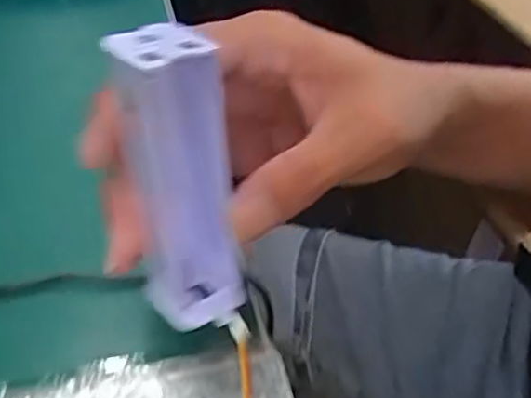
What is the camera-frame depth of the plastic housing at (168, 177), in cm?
22.2
